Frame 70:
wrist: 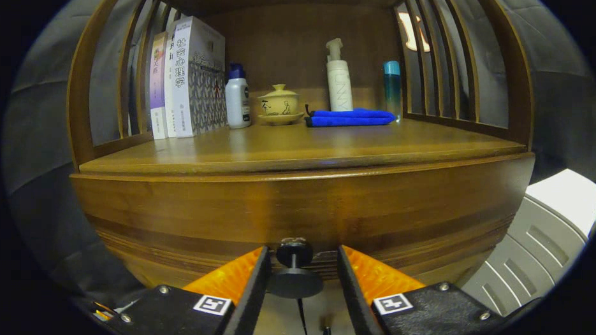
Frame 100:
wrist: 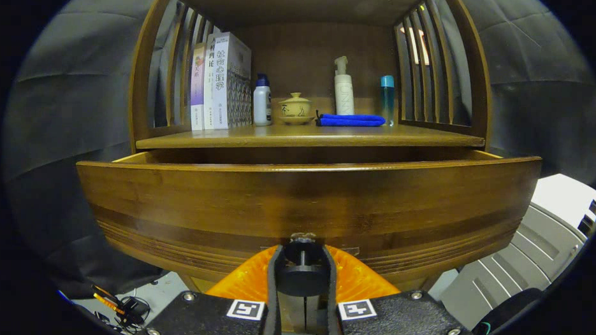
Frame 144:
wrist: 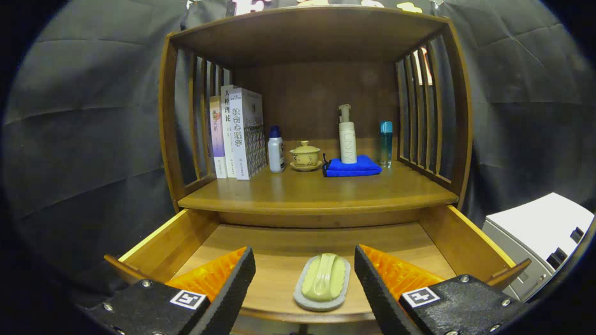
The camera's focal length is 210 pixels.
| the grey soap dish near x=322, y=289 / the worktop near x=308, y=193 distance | 207 mm |
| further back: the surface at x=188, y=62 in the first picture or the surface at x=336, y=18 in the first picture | The surface at x=336, y=18 in the first picture |
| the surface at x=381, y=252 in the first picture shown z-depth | 146 mm |
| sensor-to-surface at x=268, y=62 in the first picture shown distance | 420 mm |
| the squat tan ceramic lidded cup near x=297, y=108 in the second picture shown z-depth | 442 mm |
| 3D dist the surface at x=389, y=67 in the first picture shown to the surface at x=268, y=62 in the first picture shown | 268 mm |
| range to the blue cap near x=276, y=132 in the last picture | 533 mm |
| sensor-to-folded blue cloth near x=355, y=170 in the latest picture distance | 486 mm |
